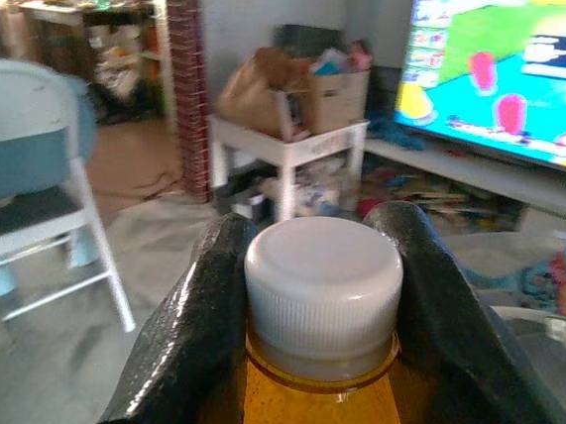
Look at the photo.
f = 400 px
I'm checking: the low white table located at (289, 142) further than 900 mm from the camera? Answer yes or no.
Yes.

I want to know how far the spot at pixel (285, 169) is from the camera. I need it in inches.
Approx. 53.7 in.

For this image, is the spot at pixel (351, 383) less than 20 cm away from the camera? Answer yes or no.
Yes.

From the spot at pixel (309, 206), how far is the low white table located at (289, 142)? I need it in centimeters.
Approx. 27.3 cm.

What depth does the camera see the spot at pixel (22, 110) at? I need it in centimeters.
Approx. 80.1 cm.

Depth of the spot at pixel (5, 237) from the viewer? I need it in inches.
Approx. 33.1 in.

